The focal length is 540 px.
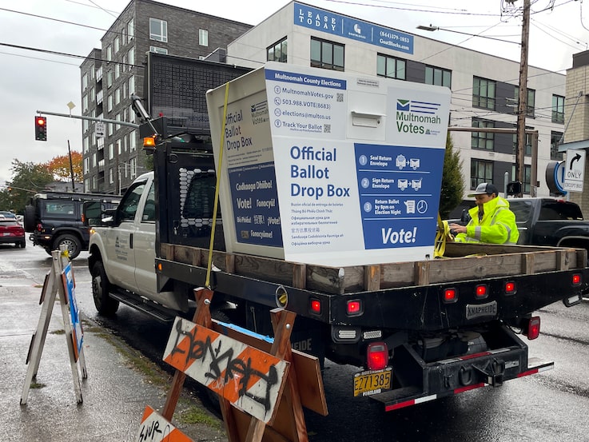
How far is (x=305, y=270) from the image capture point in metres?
3.21

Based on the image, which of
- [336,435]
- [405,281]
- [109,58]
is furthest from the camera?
[109,58]

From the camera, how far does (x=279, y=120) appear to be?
3.46 m

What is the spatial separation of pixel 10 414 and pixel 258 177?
2.64 meters

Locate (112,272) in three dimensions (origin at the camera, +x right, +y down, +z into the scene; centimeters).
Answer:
(-252, 72, 741)

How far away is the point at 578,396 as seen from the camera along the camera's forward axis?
484 cm

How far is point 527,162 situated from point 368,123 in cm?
4402

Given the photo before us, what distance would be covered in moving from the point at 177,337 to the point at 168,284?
2133 millimetres

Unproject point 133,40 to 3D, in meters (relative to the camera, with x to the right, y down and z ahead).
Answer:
(-14.01, -15.67, 46.47)

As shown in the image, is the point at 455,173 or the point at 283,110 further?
the point at 455,173

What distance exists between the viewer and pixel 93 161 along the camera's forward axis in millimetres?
65195

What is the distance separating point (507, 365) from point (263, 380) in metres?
2.29

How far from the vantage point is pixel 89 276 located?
1368cm

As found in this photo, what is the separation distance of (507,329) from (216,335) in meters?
2.52

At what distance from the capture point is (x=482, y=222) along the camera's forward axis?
19.9 feet

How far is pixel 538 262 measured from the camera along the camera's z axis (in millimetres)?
4094

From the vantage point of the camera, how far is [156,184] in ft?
17.5

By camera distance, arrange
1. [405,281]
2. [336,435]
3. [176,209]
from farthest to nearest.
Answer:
[176,209] → [336,435] → [405,281]

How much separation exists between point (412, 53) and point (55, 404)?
36.0 meters

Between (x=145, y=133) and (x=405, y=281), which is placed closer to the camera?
(x=405, y=281)

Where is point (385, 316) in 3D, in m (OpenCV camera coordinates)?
(0.55, 0.58, 3.22)

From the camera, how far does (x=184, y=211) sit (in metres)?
5.41

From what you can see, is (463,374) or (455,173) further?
(455,173)
